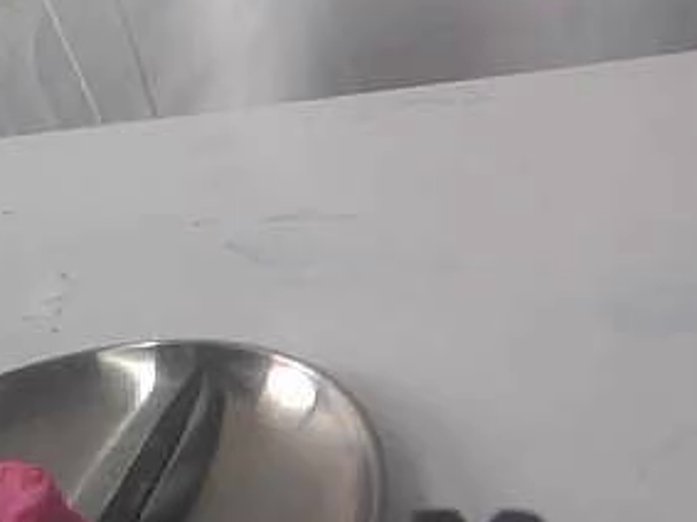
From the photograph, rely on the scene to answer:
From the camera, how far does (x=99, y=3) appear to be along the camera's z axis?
2.904 ft

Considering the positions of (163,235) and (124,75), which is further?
(124,75)

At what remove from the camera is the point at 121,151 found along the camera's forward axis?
0.799 m

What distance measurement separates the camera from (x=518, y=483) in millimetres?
106

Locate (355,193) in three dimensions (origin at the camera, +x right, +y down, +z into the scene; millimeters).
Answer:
(4, -37, 668)

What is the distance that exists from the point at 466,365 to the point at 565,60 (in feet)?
1.203

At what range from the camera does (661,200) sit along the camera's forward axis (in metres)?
0.585

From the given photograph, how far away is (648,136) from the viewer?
65.1 cm

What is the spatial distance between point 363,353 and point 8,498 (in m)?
0.167

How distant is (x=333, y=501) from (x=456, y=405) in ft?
0.253

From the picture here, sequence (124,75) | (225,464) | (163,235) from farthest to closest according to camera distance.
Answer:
(124,75) > (163,235) > (225,464)

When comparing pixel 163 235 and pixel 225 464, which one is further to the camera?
pixel 163 235

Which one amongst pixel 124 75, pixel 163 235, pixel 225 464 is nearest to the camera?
pixel 225 464

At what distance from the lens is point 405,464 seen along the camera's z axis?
1.464 feet

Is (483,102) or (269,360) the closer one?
(269,360)

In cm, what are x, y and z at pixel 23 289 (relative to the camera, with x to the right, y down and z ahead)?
(-16.7, 1.5, 64.7)

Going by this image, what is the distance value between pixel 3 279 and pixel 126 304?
0.092 meters

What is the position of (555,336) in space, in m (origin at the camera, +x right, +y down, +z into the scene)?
(0.086, 0.031, 0.501)

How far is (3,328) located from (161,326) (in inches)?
3.37

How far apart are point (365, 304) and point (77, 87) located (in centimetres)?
44.8

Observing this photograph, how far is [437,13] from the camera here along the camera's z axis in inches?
32.00

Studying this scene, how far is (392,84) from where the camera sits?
2.786 feet

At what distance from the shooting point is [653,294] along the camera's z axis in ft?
1.685
